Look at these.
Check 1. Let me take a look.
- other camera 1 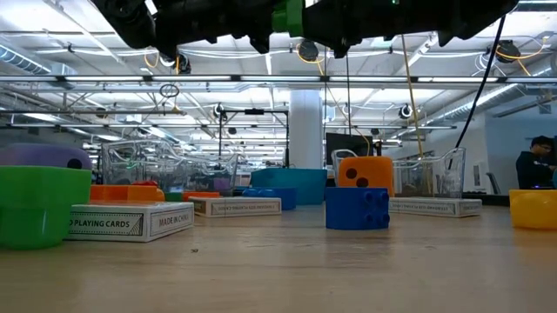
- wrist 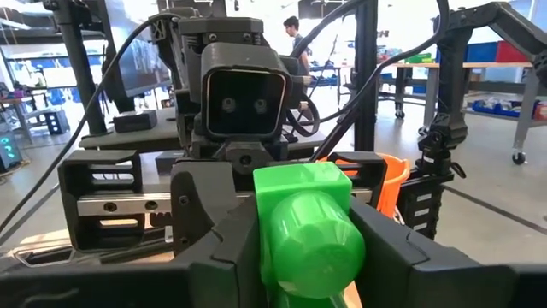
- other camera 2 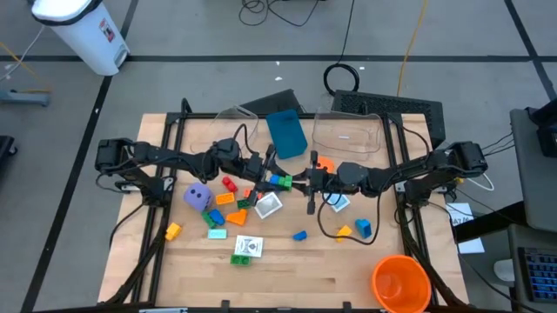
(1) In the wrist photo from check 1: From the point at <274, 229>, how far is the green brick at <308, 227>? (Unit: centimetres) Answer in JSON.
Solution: {"value_cm": 1.2}
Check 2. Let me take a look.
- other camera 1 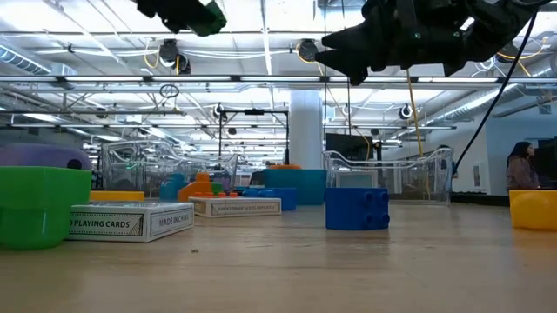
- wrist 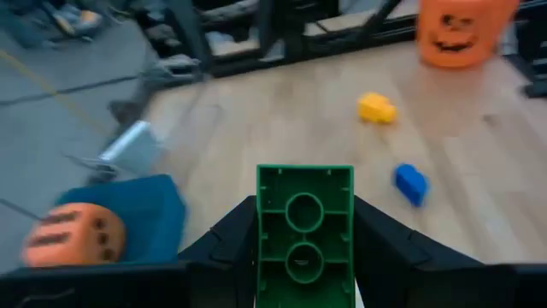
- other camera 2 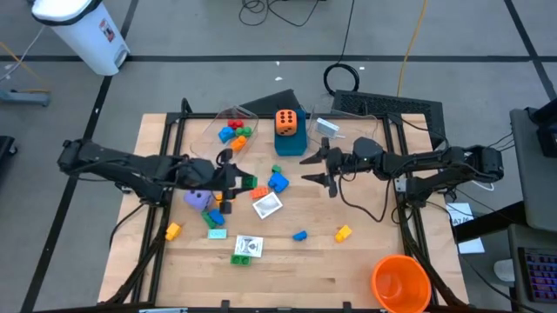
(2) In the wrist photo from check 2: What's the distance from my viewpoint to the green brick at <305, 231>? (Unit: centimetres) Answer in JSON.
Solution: {"value_cm": 8.5}
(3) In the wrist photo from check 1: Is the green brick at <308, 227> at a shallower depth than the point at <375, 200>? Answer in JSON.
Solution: {"value": true}
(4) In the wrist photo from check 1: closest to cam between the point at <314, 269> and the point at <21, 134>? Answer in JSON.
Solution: {"value": "point at <314, 269>"}
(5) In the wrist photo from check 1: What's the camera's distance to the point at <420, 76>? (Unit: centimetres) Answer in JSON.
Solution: {"value_cm": 409.7}
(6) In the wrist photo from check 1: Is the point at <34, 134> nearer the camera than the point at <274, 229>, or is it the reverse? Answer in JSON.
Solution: {"value": "point at <274, 229>"}
